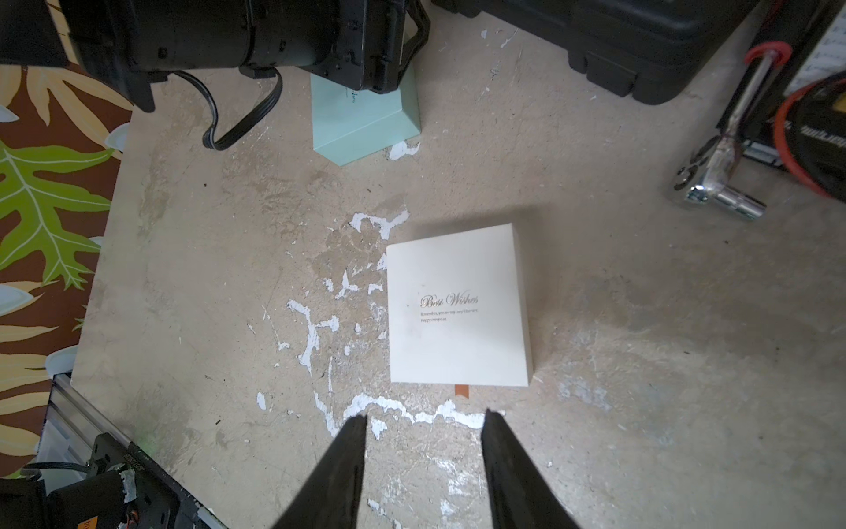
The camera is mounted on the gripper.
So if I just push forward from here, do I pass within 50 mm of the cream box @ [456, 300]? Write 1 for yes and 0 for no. 1
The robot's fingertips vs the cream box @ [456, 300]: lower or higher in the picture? lower
